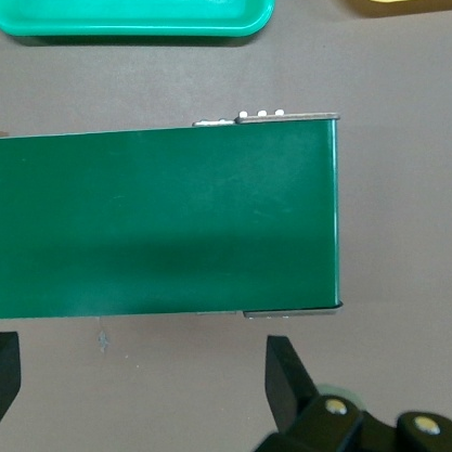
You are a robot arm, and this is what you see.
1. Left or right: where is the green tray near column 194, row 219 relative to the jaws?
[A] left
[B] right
B
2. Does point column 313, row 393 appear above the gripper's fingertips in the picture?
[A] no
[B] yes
A
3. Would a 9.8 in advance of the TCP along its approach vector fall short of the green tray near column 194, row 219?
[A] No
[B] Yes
A
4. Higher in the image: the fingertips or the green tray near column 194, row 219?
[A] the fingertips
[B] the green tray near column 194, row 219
B
